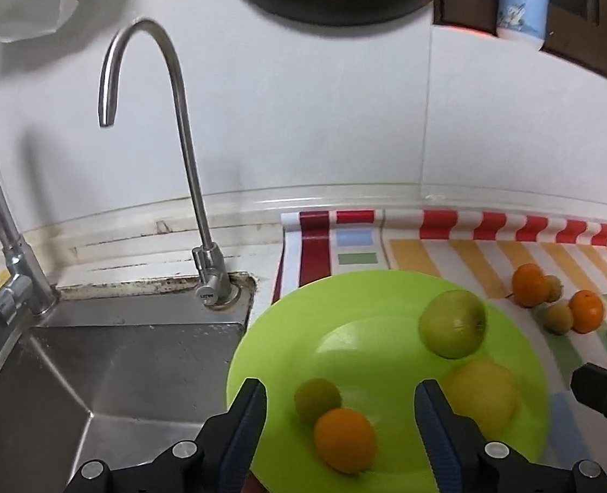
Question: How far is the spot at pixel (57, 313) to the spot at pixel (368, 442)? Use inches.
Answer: approx. 16.1 inches

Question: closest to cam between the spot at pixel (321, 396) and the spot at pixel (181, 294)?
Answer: the spot at pixel (321, 396)

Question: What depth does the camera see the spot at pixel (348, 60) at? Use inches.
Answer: approx. 11.8 inches

